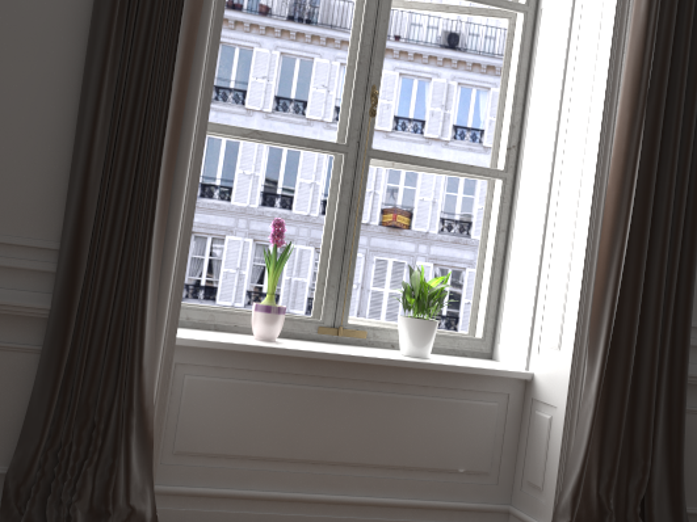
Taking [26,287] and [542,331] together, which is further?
[542,331]

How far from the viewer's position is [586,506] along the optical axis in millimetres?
4252

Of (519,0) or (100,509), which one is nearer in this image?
(100,509)

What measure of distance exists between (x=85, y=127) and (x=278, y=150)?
12.9ft

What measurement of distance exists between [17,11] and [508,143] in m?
2.16

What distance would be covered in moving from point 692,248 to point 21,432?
8.08 ft

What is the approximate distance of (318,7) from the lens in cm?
763

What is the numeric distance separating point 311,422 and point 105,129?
4.61 ft

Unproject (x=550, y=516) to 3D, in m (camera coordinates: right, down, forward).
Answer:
(0.76, 0.95, 4.38)

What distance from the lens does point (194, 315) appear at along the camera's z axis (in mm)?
4605

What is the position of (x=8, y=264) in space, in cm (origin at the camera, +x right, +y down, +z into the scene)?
(-107, 1, 375)

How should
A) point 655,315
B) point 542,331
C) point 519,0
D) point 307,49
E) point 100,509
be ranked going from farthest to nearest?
point 307,49 → point 519,0 → point 542,331 → point 655,315 → point 100,509

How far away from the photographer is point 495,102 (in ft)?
25.7

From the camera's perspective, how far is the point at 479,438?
465 cm

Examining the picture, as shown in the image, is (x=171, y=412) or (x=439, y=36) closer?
(x=171, y=412)

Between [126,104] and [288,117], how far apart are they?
391cm

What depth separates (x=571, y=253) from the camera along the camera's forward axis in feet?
14.6

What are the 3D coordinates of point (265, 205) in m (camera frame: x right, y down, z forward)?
(-0.54, -0.37, 7.62)

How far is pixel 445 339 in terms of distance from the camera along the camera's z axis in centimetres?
492

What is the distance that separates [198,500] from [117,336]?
0.87 meters

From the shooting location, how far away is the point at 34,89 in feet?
12.3

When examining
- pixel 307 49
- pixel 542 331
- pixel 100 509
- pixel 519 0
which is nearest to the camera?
pixel 100 509

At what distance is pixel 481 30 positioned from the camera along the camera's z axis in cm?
781
